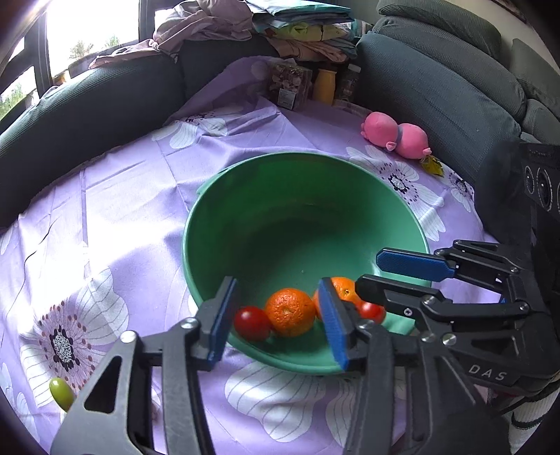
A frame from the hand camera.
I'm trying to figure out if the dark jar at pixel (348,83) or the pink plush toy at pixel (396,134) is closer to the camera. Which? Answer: The pink plush toy
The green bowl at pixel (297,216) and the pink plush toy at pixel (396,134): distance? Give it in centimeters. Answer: 35.9 cm
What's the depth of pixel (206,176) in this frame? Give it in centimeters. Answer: 27.1 cm
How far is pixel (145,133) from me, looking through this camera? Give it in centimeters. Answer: 39.1 cm
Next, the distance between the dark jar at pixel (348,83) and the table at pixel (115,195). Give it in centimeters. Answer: 66.5 cm
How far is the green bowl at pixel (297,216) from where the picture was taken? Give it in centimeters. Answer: 25.2 cm
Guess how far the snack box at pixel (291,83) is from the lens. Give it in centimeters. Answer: 43.3 cm
